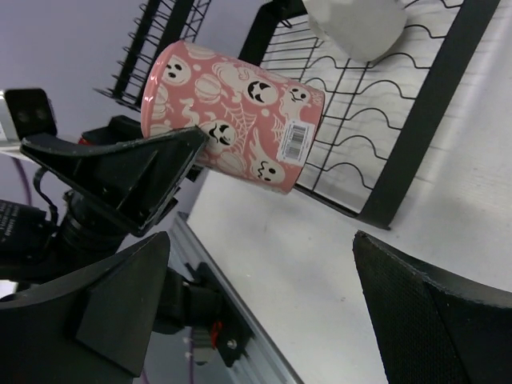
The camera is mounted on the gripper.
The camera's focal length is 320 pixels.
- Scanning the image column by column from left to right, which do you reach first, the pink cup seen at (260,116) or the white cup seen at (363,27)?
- the pink cup
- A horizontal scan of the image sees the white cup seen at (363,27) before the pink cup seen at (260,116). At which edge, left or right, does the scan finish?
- left
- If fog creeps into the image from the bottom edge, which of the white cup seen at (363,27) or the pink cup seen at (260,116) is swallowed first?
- the pink cup
